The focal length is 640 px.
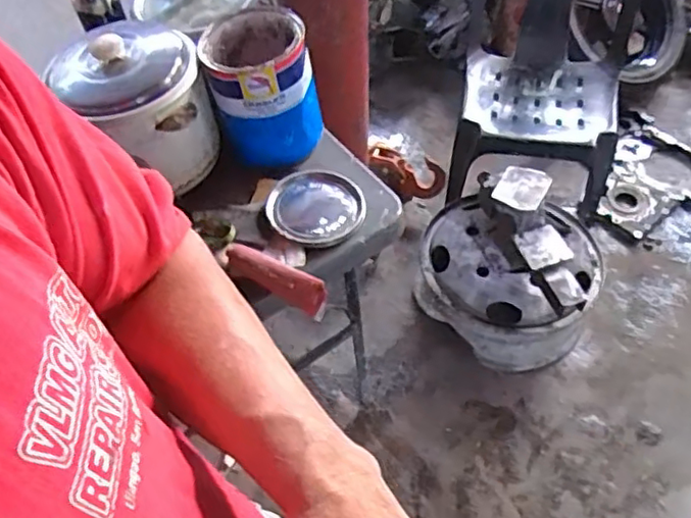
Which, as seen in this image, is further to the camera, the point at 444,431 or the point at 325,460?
the point at 444,431

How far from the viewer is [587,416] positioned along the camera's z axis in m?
1.553

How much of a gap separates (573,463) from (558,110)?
87.0cm

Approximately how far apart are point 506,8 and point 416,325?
1.227 metres

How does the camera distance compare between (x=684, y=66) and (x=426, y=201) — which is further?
(x=684, y=66)

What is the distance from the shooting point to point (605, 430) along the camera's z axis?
60.57 inches

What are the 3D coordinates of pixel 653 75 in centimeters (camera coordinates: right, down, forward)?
(103.8, -61.8, 220.3)

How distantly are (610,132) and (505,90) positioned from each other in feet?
0.983

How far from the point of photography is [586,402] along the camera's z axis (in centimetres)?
157.5

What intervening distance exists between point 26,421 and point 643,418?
1603 mm

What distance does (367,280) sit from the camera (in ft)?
5.872

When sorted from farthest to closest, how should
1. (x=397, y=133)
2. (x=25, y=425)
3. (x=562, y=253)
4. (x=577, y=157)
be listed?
(x=397, y=133) → (x=577, y=157) → (x=562, y=253) → (x=25, y=425)

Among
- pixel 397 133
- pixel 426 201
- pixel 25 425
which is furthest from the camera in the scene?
pixel 397 133

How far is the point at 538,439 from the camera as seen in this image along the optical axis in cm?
152.3

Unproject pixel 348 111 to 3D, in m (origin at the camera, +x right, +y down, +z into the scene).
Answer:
(0.006, -0.292, 1.279)

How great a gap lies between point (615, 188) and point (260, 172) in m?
1.314

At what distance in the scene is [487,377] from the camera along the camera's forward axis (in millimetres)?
1623

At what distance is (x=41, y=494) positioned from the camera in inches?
8.87

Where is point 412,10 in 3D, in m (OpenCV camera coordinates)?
(0.245, -0.905, 2.356)

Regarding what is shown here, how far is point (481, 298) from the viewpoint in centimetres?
154.3

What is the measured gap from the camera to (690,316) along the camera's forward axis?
5.826 feet

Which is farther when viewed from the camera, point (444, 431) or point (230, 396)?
point (444, 431)

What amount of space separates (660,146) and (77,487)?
2257mm
